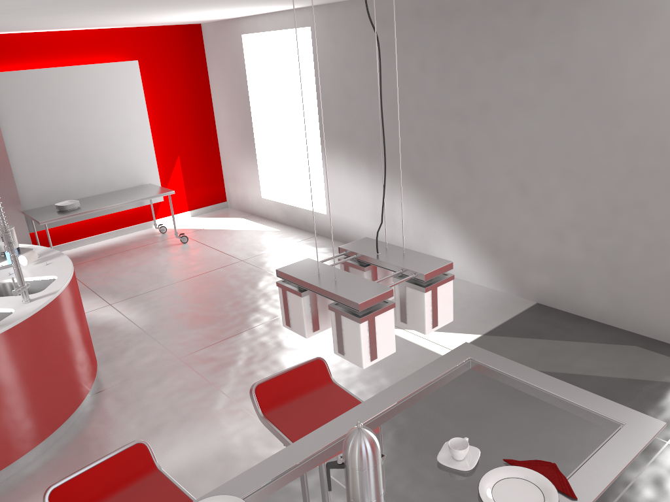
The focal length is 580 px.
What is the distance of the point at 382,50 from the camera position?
5.52 metres

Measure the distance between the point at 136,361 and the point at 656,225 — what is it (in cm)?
396

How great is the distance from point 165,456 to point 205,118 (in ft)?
19.0

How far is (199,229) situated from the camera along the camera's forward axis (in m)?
7.78

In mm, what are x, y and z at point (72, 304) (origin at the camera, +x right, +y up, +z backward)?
(-1756, -361, -3879)

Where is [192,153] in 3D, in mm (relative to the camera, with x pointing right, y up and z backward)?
(-2018, 1387, -8229)

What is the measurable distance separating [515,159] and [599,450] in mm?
3327

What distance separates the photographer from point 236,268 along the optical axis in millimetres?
6290

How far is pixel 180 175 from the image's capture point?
8.19 meters

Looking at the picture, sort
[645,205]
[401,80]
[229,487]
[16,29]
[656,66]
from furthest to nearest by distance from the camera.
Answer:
[16,29] > [401,80] > [645,205] > [656,66] > [229,487]

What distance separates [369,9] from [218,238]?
11.0 feet

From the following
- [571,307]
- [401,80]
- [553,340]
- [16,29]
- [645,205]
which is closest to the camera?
[645,205]

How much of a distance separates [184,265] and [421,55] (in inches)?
134

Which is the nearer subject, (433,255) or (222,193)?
(433,255)

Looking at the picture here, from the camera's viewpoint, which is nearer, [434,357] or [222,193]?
[434,357]

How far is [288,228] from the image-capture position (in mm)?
7530

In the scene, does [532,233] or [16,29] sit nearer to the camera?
[532,233]

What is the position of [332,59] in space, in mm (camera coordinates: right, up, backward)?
(-31, 2010, -6095)

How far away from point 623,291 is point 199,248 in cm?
469

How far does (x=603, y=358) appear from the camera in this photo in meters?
4.07

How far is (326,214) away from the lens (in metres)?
6.92

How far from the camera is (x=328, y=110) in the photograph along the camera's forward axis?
6.36 meters

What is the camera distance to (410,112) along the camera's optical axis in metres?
5.47
